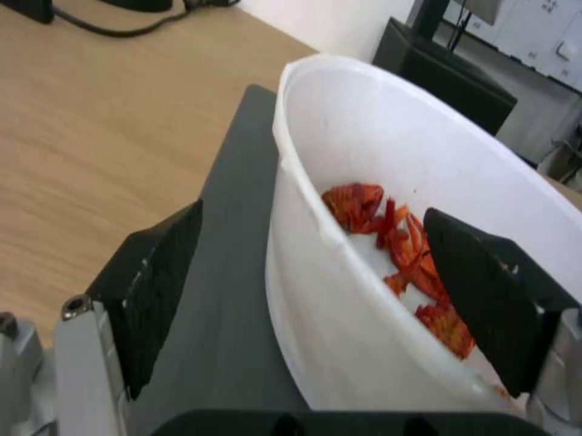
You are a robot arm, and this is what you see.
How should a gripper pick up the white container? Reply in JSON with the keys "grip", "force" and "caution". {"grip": "pinch the rim, with one finger inside and one outside", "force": "gentle but firm", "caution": "keep it level so nothing spills out"}
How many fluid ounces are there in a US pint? There are 16 US fluid ounces in a US pint.
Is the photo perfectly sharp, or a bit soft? A bit soft.
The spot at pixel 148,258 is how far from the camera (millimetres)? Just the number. 90
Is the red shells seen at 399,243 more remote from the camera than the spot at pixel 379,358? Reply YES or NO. YES
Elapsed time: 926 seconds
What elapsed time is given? 926 seconds
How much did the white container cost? Can't tell from the photo.
